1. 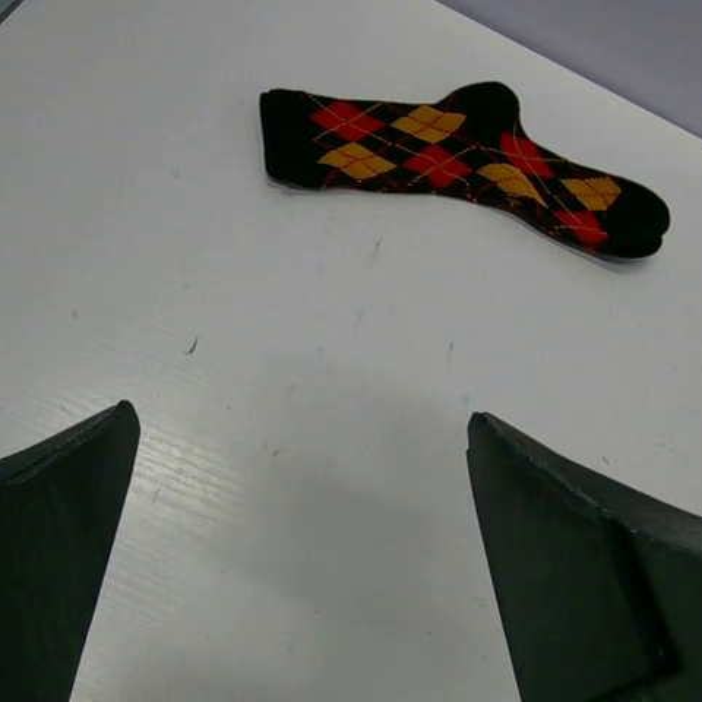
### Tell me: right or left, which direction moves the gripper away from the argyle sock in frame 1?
left

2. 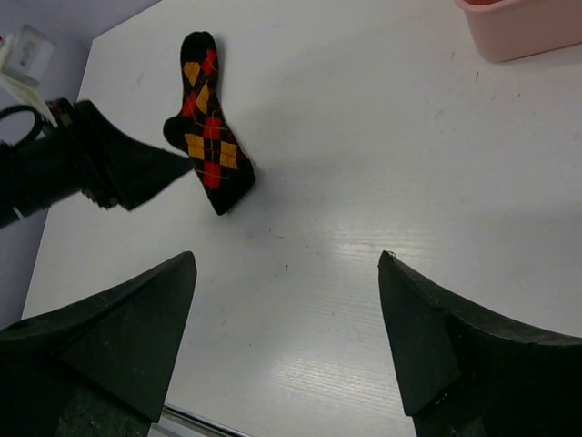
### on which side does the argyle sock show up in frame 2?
left

